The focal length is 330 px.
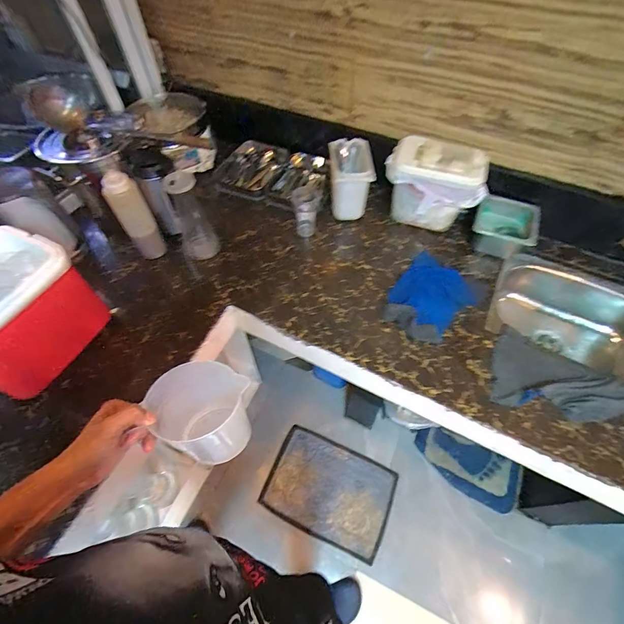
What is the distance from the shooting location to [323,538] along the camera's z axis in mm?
1253

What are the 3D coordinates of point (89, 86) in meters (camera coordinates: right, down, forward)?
(-0.915, -0.927, 1.368)

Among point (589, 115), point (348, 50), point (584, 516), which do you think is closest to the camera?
point (589, 115)

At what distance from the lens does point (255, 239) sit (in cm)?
106.4

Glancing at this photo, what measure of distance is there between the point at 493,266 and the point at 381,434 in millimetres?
835

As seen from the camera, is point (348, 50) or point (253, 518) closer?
point (348, 50)

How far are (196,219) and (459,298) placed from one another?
91.1 cm

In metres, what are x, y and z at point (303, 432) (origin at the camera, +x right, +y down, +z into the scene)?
(-0.039, 0.526, 1.459)

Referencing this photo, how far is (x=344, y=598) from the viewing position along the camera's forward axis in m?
1.14

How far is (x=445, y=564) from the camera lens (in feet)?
4.01

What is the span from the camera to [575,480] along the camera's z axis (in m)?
0.73

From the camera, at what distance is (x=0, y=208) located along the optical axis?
786mm

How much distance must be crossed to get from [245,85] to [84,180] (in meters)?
0.62

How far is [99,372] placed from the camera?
2.744ft

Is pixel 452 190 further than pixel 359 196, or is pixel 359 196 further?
pixel 359 196

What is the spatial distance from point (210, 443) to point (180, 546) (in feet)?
0.70

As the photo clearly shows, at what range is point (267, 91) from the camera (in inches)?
44.71

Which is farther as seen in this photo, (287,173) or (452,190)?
(287,173)

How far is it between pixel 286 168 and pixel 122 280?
67.9cm

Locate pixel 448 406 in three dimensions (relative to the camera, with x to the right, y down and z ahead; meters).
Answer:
(0.321, 0.222, 0.781)

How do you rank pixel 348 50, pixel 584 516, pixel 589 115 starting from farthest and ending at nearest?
pixel 584 516 > pixel 348 50 > pixel 589 115

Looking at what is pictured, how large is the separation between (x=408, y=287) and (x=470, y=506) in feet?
3.15

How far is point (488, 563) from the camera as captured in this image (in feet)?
3.95
